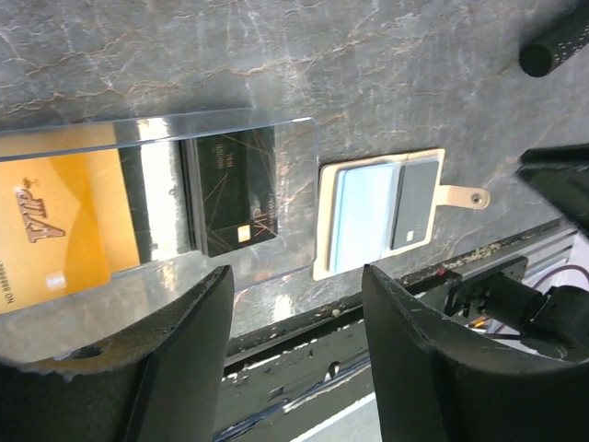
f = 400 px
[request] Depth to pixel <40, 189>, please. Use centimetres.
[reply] About 19.7 cm.
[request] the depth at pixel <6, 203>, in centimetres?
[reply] About 19.0 cm from the camera.
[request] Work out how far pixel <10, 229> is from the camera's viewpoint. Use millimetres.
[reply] Looks like 195 mm.
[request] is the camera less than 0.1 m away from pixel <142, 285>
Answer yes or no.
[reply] No.
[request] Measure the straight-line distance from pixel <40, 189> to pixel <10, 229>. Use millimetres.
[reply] Roughly 24 mm in a straight line.
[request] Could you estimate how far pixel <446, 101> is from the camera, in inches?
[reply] Approximately 15.1 in.
